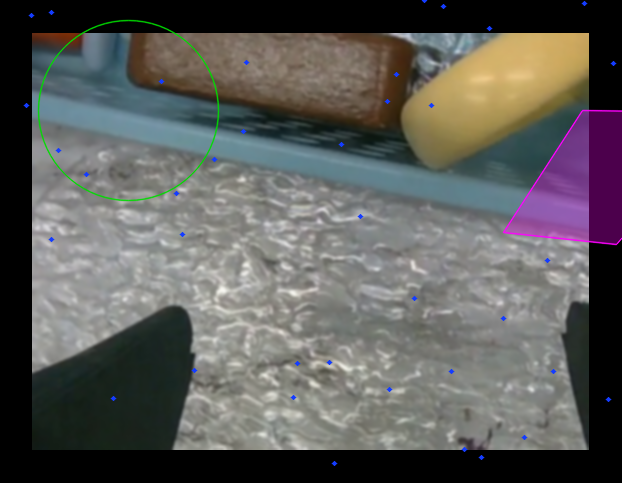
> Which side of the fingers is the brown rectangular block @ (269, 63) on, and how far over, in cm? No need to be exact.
2 cm to the left.
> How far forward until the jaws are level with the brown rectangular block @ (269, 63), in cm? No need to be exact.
3 cm.
